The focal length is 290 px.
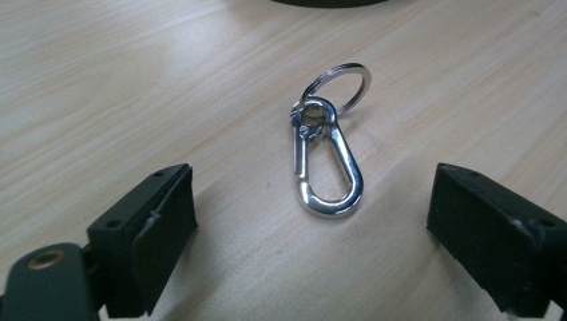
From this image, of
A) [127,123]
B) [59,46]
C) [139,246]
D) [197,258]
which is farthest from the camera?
[59,46]

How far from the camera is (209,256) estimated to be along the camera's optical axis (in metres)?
0.097

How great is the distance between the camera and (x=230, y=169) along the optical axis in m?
0.112

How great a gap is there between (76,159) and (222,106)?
0.061 m

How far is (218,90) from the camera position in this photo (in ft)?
0.427

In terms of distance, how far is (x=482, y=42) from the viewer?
0.146 metres

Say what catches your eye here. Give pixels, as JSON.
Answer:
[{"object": "carabiner keyring", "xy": [324, 150]}]

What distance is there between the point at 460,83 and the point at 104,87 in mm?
163

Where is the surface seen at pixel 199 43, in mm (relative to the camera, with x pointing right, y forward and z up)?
(-42, 144, 58)

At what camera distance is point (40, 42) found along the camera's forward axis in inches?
5.66

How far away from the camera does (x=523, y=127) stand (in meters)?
0.122

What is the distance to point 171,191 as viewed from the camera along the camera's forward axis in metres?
0.075

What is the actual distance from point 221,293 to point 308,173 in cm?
5.1

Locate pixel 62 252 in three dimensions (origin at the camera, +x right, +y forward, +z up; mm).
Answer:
(-45, 59, -19)

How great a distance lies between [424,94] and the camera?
130mm

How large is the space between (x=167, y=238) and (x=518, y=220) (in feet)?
0.261

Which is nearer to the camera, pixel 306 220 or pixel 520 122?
pixel 306 220

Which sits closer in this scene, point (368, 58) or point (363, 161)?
point (363, 161)
